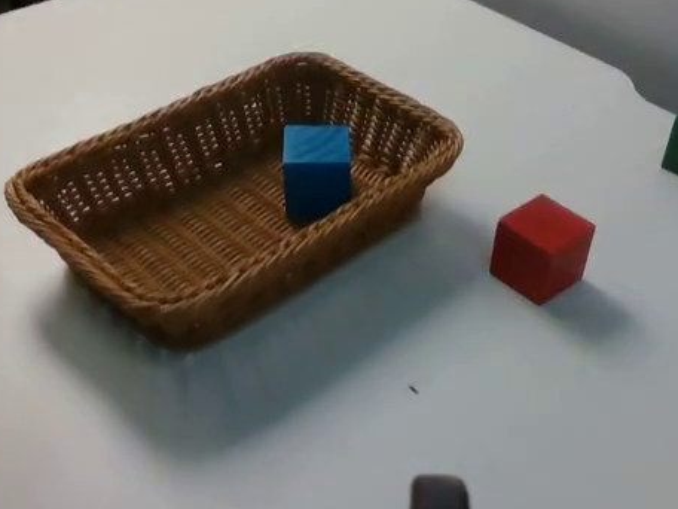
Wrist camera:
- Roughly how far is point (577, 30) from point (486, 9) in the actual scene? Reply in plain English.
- Close to 4.0 inches.
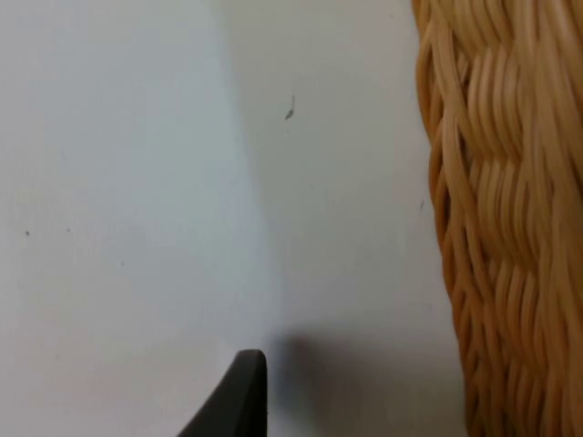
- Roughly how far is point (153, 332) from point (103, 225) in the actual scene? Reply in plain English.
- Close to 1.0 inches.
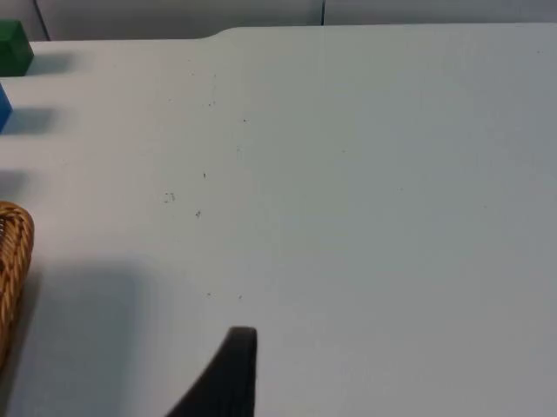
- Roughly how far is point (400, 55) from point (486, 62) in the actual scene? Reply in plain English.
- Close to 4.3 inches.
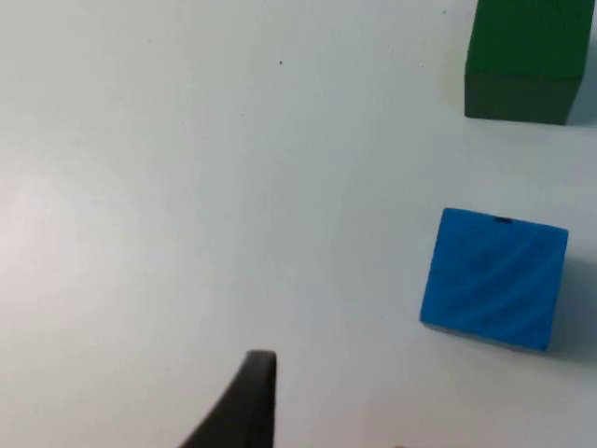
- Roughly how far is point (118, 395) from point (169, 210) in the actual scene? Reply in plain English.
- Close to 4.4 inches.
